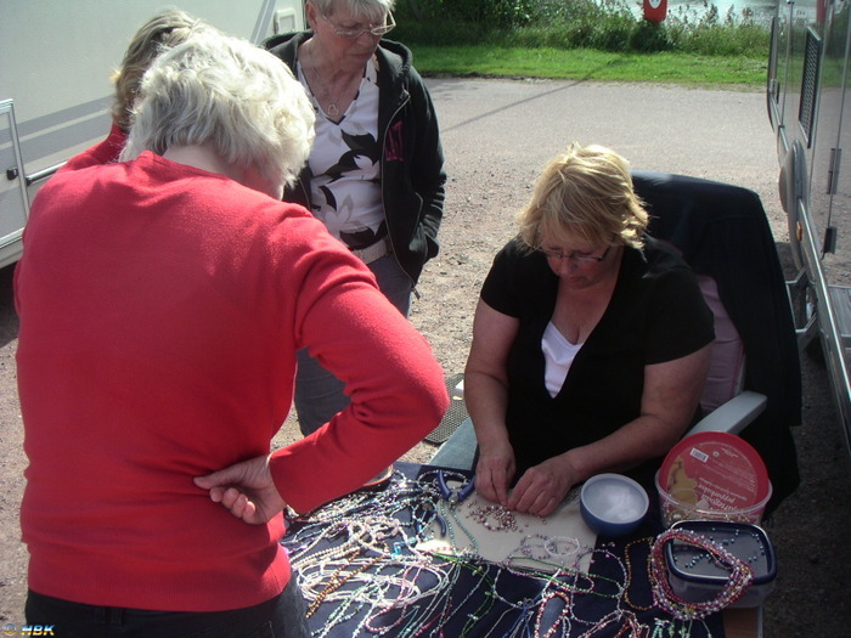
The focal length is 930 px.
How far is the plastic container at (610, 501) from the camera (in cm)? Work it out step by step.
Opposite edges: (579, 505), (649, 505)
True size ≈ 11.8 cm
Size in the image = 649 - 579 = 70 px
Depth = focal length × true size / size in the image = 930 × 11.8 / 70 = 156.8 cm
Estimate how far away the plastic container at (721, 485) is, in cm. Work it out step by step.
Opposite edges: (655, 484), (771, 485)
True size ≈ 19.4 cm
Size in the image = √((771 - 655)² + (485 - 484)²) = 116 px
Depth = focal length × true size / size in the image = 930 × 19.4 / 116 = 155.5 cm
